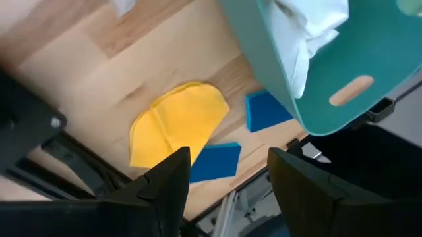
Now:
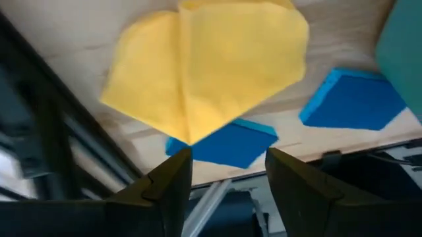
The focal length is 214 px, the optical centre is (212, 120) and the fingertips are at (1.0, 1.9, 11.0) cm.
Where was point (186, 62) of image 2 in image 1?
[164, 128]
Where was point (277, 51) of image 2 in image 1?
[206, 103]
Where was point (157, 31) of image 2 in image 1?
[145, 121]
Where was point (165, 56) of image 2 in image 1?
[153, 130]
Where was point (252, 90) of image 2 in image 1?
[204, 127]
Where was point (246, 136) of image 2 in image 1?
[221, 153]
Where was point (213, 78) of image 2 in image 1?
[181, 130]
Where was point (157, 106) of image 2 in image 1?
[159, 156]
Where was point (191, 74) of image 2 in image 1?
[169, 133]
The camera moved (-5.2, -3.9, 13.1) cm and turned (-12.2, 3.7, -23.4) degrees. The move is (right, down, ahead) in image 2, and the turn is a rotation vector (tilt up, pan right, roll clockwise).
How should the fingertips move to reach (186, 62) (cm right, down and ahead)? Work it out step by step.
Match in image 1: (164, 128)
Lens distortion: small
Without the rotation = (164, 128) rotated by (12.2, -3.7, 23.4) degrees = (158, 59)
Parallax in x = 158 - 186 = -28 px
Pixels from centre = 158 - 212 = -54 px
Depth = (focal length * move right - pixels from centre * move ahead) / parallax = (214 * (-5.2) - (-54) * 13.1) / (-28) = (-1112.8 - (-707.4)) / (-28) = -405.4 / (-28) = 14.5 cm
Right of the camera = (x - centre x) * depth / focal length = (186 - 212) * 14.5 / 214 = -1.8 cm
Down from the camera = (y - centre y) * depth / focal length = (62 - 120) * 14.5 / 214 = -3.9 cm
Offset = (right, down, depth) - fingertips = (-1.8, -3.9, 14.5) - (1.0, 1.9, 11.0) = (-2.8, -5.8, 3.5) cm
Between the fingers? no
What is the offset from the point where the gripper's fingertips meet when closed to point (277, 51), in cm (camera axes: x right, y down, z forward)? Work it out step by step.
Match in image 1: (206, 103)
Lens distortion: small
Without the rotation = (206, 103) rotated by (12.2, -3.7, 23.4) degrees = (209, 53)
Parallax in x = 209 - 277 = -68 px
Pixels from centre = 209 - 212 = -3 px
Depth = (focal length * move right - pixels from centre * move ahead) / parallax = (214 * (-5.2) - (-3) * 13.1) / (-68) = (-1112.8 - (-39.3)) / (-68) = -1073.5 / (-68) = 15.8 cm
Right of the camera = (x - centre x) * depth / focal length = (277 - 212) * 15.8 / 214 = 4.8 cm
Down from the camera = (y - centre y) * depth / focal length = (51 - 120) * 15.8 / 214 = -5.1 cm
Offset = (right, down, depth) - fingertips = (4.8, -5.1, 15.8) - (1.0, 1.9, 11.0) = (3.8, -7.0, 4.8) cm
Between the fingers? no
